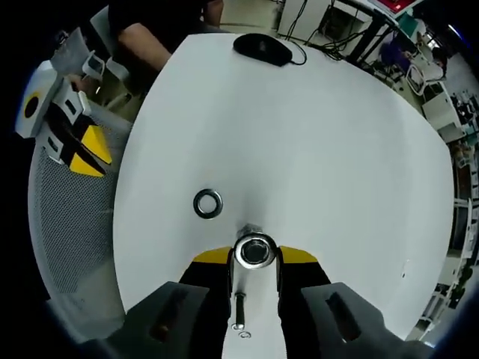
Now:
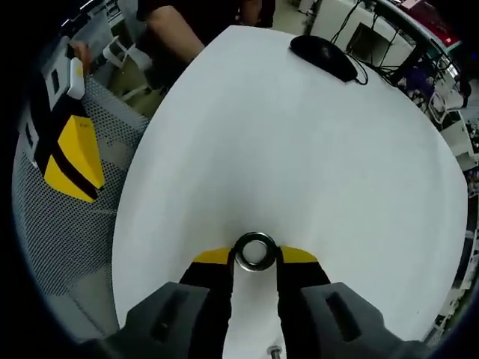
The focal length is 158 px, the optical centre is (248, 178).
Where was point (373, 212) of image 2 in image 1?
[307, 166]
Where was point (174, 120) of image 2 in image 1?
[149, 121]
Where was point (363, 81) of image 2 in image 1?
[300, 62]
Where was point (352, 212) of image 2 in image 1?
[283, 167]
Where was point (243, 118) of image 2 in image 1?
[194, 112]
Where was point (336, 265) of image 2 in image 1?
[275, 210]
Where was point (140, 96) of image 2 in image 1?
[122, 102]
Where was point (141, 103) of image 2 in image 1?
[123, 109]
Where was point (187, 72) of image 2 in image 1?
[155, 83]
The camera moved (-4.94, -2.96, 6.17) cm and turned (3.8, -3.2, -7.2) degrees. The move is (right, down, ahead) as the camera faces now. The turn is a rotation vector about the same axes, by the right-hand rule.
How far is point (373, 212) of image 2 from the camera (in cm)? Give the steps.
Match in image 1: (307, 166)
Lens distortion: too large to triangulate
Depth ≈ 13.3 cm
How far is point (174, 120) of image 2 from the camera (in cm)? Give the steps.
Match in image 1: (149, 121)
Lens distortion: too large to triangulate
Depth ≈ 15.1 cm
